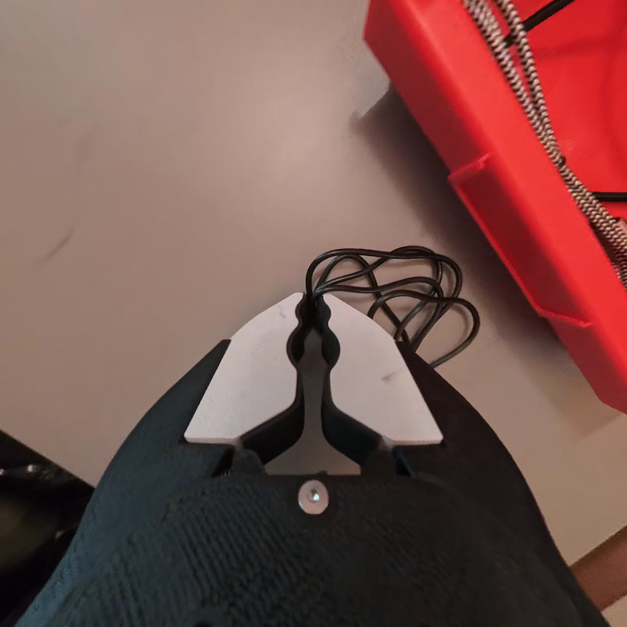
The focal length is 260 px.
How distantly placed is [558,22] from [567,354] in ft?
0.55

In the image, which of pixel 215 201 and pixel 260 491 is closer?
pixel 260 491

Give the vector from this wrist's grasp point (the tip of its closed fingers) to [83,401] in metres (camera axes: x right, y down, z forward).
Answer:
(-0.140, 0.061, 0.015)

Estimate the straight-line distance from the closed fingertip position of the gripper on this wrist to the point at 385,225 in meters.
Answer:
0.06

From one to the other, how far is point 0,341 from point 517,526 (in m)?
0.24

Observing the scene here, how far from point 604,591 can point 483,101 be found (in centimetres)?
32.5

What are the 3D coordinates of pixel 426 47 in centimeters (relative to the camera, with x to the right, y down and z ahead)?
(3.5, -8.2, 8.1)

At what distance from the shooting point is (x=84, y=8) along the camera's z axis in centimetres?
11.8

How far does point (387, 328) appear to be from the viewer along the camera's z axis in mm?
154

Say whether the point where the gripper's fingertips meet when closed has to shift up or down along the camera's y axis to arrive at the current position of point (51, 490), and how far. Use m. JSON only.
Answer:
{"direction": "down", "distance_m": 0.171}

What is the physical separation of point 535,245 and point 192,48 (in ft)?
0.56

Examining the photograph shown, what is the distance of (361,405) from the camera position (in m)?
0.07

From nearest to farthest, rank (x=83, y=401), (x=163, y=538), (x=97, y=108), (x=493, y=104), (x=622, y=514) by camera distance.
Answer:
(x=163, y=538)
(x=493, y=104)
(x=97, y=108)
(x=83, y=401)
(x=622, y=514)

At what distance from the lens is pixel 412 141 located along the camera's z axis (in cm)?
13.2

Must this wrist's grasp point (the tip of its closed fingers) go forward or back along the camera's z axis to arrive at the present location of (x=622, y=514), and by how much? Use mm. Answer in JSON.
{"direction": "forward", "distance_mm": 42}

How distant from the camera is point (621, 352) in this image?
0.10 meters

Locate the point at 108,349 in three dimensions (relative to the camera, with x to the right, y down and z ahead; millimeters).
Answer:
(-119, 21, 153)

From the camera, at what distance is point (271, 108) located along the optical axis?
0.419 feet

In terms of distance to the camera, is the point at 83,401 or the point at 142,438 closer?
the point at 142,438

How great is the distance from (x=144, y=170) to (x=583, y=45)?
0.711 feet

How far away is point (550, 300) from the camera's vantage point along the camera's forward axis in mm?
112

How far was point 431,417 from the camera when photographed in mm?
69

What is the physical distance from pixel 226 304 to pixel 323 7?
147 millimetres

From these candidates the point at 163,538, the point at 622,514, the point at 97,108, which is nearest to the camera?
the point at 163,538

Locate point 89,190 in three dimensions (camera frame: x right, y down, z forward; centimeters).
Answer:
(-11.4, -6.3, 13.4)

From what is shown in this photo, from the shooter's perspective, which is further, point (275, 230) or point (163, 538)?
point (275, 230)

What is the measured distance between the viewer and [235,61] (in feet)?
0.40
